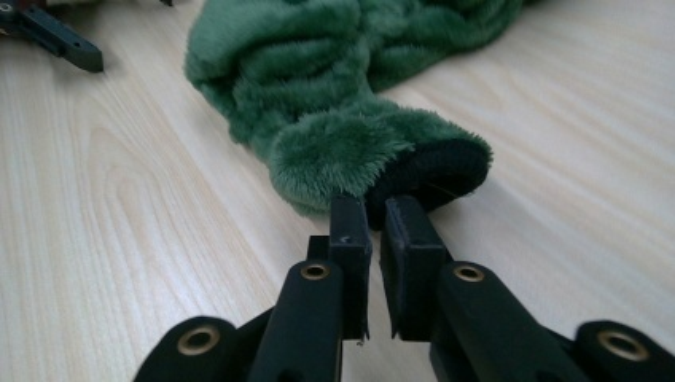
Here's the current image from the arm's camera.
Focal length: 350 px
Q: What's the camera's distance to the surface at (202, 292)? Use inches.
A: 5.4 in
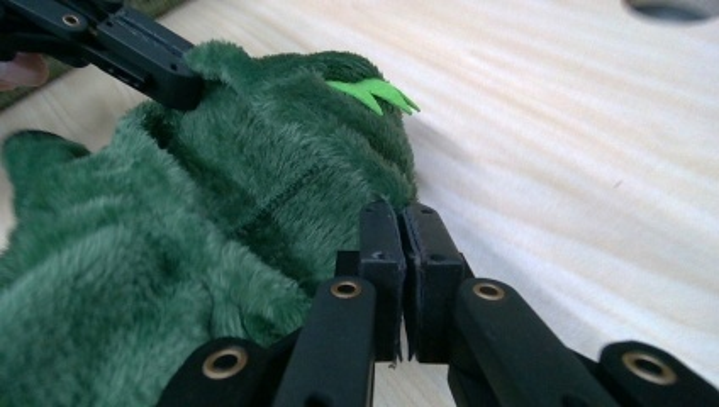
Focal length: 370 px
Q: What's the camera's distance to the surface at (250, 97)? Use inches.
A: 5.2 in
